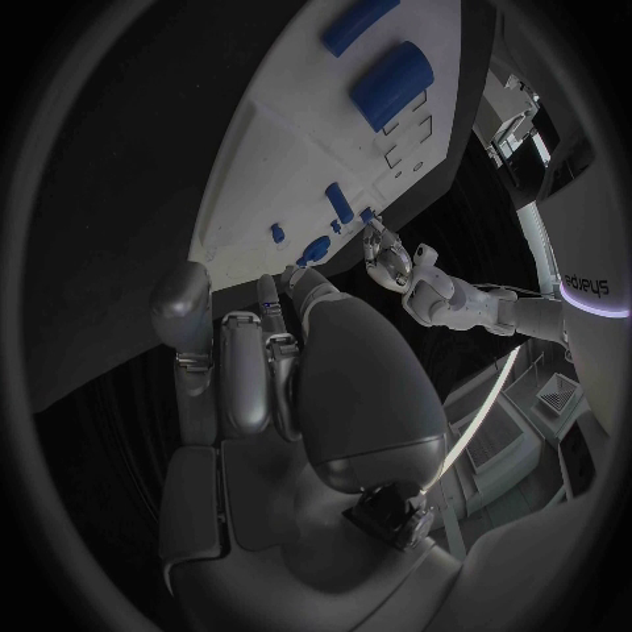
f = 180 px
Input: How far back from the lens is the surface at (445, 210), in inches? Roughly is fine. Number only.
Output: 45
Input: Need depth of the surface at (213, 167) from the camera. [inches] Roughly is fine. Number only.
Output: 4
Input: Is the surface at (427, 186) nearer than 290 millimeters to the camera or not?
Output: No
